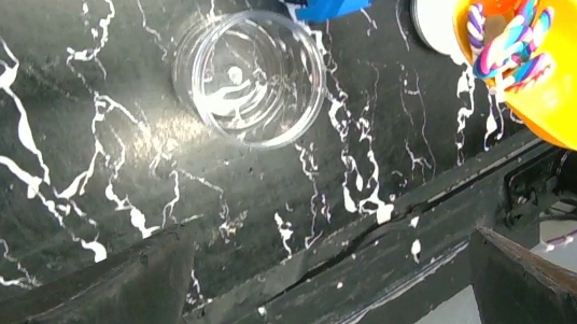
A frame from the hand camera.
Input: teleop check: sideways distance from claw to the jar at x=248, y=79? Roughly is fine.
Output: 6 centimetres left
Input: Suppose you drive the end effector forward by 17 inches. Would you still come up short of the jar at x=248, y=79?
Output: no
